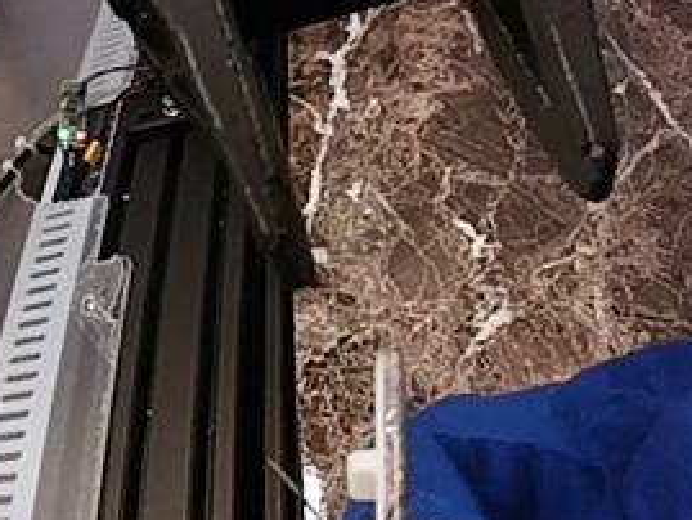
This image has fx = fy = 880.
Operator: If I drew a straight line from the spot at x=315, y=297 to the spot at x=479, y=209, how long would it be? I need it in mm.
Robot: 84 millimeters
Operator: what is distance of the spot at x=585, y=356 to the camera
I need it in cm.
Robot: 33.0 centimeters
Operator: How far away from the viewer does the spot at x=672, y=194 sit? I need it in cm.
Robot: 36.9 centimeters
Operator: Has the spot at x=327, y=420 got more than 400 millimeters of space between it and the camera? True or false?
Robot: false
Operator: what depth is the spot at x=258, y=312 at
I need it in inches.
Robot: 15.7 inches
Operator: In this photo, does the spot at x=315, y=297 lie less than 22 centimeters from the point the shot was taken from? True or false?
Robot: false
